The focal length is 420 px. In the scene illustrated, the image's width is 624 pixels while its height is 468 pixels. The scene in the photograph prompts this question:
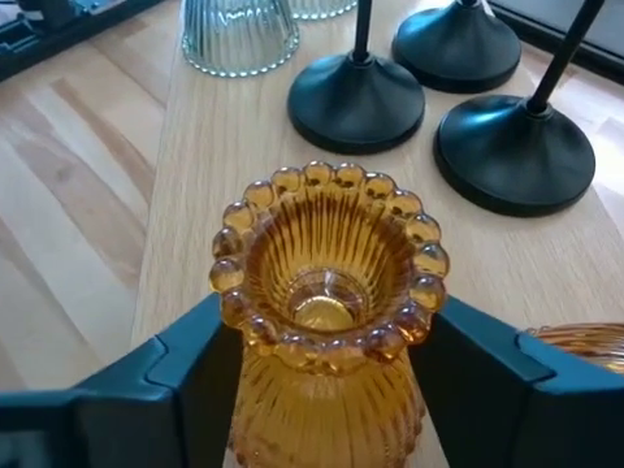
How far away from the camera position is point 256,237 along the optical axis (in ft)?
0.298

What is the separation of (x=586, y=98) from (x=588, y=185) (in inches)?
12.71

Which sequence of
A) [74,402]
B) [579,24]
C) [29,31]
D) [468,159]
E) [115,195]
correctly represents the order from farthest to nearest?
[29,31] > [115,195] > [468,159] > [579,24] > [74,402]

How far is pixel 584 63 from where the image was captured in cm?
45.8

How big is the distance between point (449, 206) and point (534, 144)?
42 millimetres

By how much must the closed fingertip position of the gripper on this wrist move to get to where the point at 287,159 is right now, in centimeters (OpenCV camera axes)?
(-1.7, -5.4, 8.9)

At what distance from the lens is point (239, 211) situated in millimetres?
91

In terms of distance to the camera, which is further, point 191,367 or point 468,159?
point 468,159

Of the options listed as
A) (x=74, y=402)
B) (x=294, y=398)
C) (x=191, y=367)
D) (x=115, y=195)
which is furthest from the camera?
(x=115, y=195)

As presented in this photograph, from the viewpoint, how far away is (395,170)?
0.195 m

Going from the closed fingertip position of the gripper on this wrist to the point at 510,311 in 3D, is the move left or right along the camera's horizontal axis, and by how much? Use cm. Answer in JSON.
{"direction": "right", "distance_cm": 6.7}

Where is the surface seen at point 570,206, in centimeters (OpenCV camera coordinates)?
(10.9, -1.2, 18.3)

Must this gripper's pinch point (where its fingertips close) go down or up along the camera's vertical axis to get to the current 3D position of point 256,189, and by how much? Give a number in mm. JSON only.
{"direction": "up", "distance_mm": 29}

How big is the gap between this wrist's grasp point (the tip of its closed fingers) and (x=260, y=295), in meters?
0.030

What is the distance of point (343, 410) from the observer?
0.306 ft

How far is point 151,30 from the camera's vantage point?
1.666 ft

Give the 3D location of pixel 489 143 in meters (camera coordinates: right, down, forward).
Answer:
(0.075, -0.038, 0.183)

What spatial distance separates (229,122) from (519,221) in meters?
0.142

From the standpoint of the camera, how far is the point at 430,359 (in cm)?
9.0

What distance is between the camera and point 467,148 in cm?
18.7

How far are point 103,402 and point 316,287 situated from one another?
7.0 cm

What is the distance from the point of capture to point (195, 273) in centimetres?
16.6

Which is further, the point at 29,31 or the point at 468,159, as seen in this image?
the point at 29,31

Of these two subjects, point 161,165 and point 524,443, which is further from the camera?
point 161,165

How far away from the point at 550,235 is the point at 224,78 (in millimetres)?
178

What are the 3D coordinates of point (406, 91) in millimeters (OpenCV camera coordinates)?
(45, -68, 205)

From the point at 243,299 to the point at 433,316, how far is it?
3.8cm
